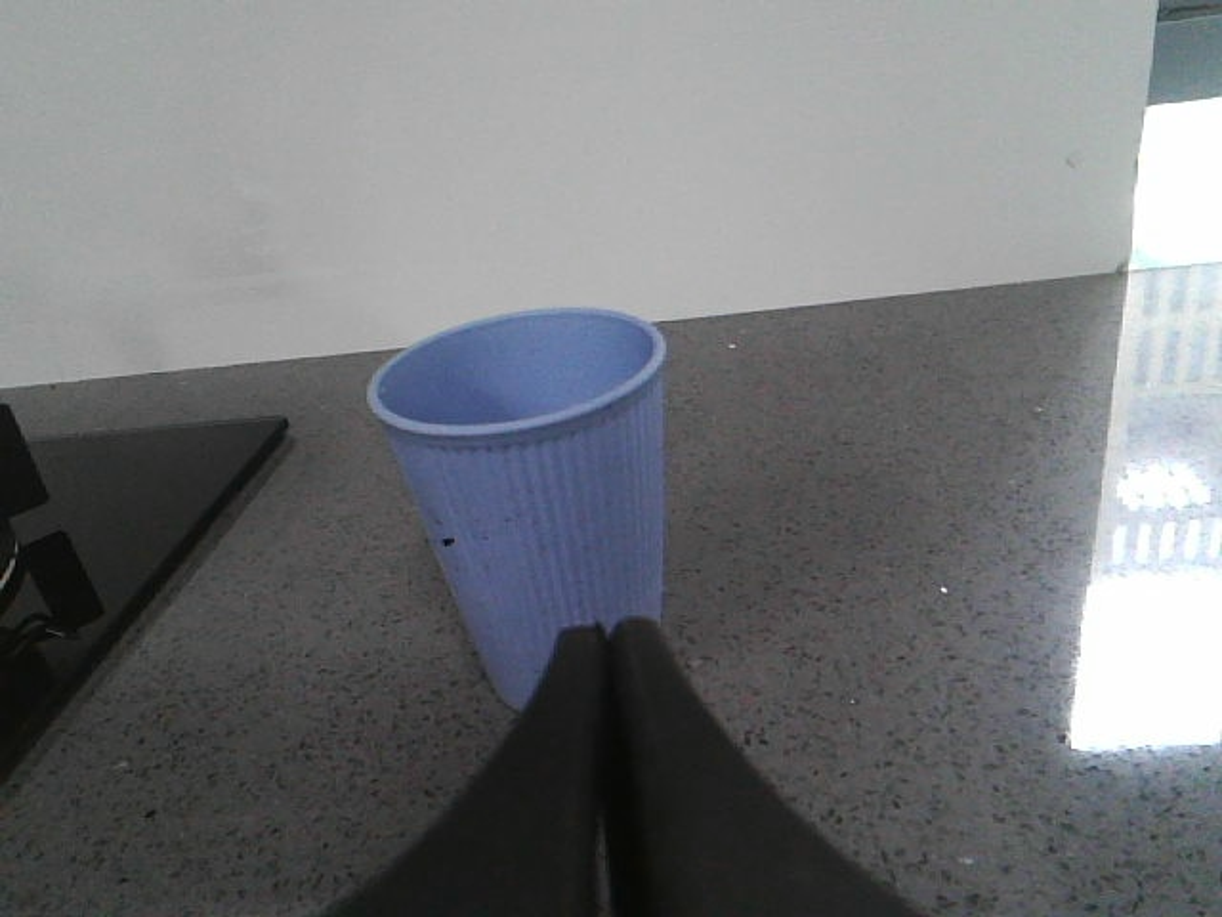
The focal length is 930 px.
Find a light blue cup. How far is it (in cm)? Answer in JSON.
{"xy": [566, 434], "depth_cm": 23.5}
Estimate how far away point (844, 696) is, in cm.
27.6
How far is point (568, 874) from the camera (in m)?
0.065
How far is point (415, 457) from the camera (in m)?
0.238
